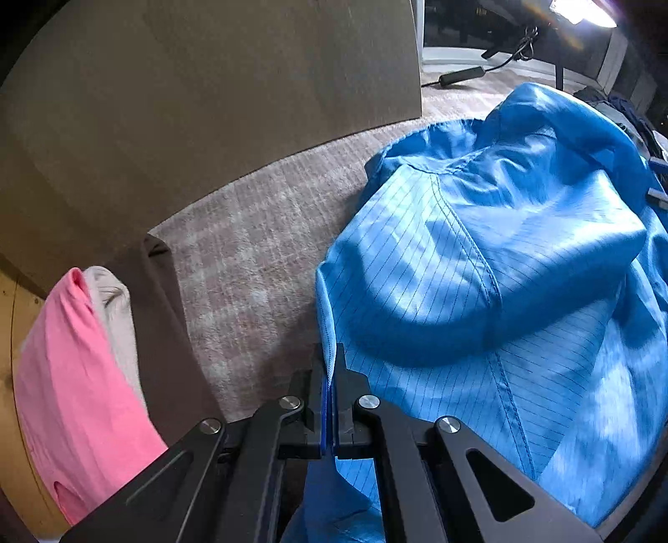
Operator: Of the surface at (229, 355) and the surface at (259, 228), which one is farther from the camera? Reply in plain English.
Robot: That's the surface at (259, 228).
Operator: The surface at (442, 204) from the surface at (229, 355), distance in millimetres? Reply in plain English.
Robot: About 184 mm apart.
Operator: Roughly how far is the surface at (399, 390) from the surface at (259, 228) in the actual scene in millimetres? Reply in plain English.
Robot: Straight line: 160 mm.
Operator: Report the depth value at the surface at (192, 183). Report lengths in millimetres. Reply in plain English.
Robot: Roughly 202 mm from the viewpoint.
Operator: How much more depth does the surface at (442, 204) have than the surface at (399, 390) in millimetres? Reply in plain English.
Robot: Roughly 21 mm.
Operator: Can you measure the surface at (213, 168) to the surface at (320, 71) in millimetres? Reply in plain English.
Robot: It comes to 128 mm.
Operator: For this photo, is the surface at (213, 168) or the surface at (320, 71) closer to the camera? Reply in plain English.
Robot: Should be the surface at (320, 71).
